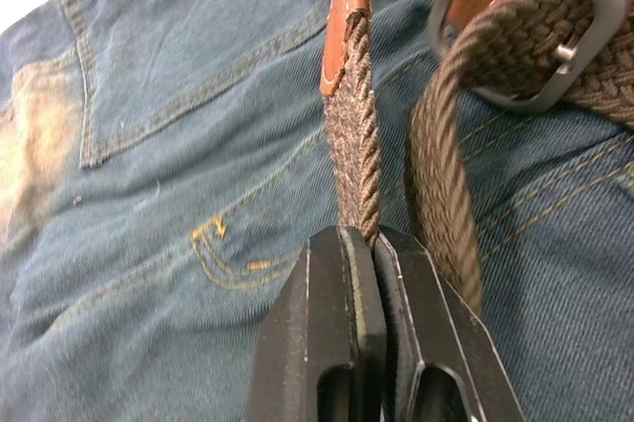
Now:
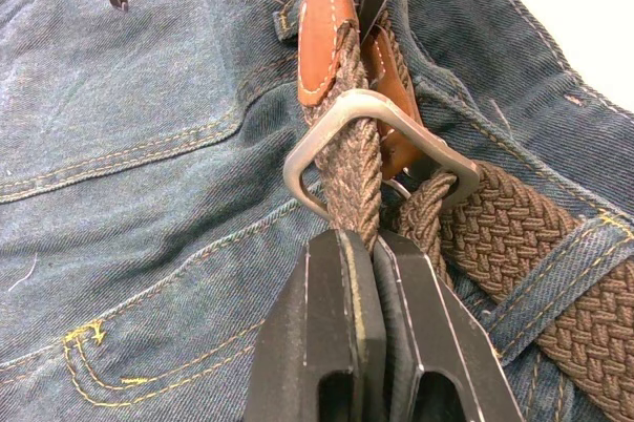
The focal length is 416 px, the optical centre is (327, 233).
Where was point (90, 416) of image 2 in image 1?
[224, 297]
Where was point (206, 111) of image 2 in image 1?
[281, 20]
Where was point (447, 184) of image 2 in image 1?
moved
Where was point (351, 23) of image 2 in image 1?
moved
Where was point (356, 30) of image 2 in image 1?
moved
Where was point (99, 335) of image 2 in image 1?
[221, 230]
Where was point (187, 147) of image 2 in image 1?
[269, 58]
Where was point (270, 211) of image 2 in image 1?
hidden
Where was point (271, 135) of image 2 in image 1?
hidden
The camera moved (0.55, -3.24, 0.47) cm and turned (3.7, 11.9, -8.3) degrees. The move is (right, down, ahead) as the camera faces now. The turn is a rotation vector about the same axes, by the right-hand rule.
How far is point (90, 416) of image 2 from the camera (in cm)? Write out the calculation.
In image 1: (224, 297)
Lens distortion: small
Without the rotation = (224, 297) rotated by (-3.7, -11.9, 8.3) degrees = (113, 307)
Disparity in y = 307 − 416 = -109 px
Pixels from centre = 307 − 233 = 74 px
Depth = (focal length × move down − pixels from centre × move ahead) ÷ disparity = (416 × (-3.24) − 74 × 0.47) ÷ (-109) = (-1347.84 − 34.78) ÷ (-109) = -1382.62 ÷ (-109) = 12.7 cm
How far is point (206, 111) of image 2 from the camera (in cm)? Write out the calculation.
In image 1: (281, 20)
Lens distortion: small
Without the rotation = (281, 20) rotated by (-3.7, -11.9, 8.3) degrees = (224, 35)
Disparity in y = 35 − 111 = -76 px
Pixels from centre = 35 − 233 = -198 px
Depth = (focal length × move down − pixels from centre × move ahead) ÷ disparity = (416 × (-3.24) − (-198) × 0.47) ÷ (-76) = (-1347.84 − (-93.06)) ÷ (-76) = -1254.78 ÷ (-76) = 16.5 cm
